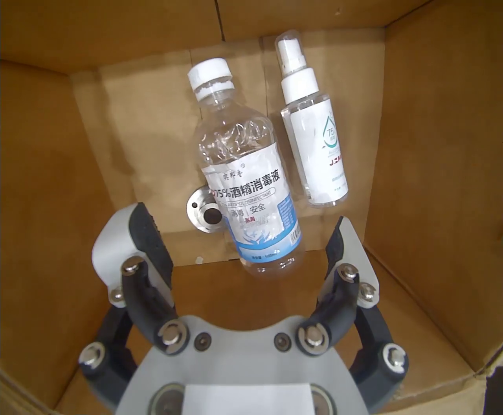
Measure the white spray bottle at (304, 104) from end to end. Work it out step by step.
Real size ≈ 15.0 cm
Opposite edges: (284, 34), (334, 205)
Size in the image = √((334 − 284)² + (205 − 34)²) = 178 px
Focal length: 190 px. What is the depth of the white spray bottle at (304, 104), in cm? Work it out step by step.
Distance = focal length × real size ÷ size in the image = 190 × 15.0 ÷ 178 = 16.0 cm
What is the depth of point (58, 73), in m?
0.149
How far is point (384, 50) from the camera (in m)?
0.156
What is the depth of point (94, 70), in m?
0.160
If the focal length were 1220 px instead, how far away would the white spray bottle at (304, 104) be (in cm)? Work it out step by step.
Distance = focal length × real size ÷ size in the image = 1220 × 15.0 ÷ 178 = 102.8 cm
